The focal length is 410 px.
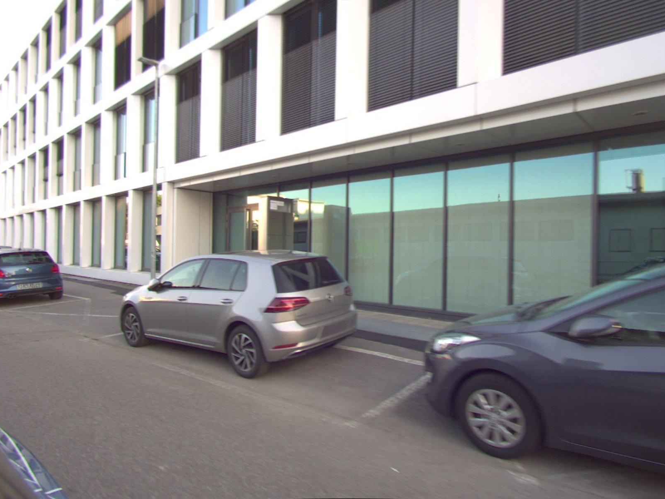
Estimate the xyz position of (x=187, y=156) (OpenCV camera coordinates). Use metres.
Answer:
(-4.47, -2.80, 12.99)

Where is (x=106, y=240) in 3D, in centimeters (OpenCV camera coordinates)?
(-909, -33, 1709)

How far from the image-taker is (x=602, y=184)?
250 inches

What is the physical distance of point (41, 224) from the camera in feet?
81.0

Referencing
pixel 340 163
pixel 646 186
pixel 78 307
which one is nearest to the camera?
pixel 646 186

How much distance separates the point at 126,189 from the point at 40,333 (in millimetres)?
9360

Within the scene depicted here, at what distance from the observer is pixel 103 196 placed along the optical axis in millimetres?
17104

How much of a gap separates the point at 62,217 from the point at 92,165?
19.1ft

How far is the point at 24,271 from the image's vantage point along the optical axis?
11028 mm

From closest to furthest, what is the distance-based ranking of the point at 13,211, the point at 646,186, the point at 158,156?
the point at 646,186, the point at 158,156, the point at 13,211

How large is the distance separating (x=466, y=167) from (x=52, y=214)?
22565 mm

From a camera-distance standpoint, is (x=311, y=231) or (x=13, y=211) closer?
(x=311, y=231)

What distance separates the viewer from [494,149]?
750 cm

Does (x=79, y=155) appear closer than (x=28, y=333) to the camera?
No

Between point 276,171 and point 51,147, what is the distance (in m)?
18.7

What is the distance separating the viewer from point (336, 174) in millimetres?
10313

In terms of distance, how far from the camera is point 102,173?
17.3 meters

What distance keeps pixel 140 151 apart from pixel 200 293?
468 inches

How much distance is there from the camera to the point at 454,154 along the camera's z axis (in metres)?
8.10

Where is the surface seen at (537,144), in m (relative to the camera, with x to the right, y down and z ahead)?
(3.54, -1.76, 7.01)

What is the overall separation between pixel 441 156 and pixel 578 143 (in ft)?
7.97

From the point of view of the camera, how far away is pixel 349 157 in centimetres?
865

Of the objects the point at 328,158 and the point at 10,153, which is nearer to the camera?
the point at 328,158
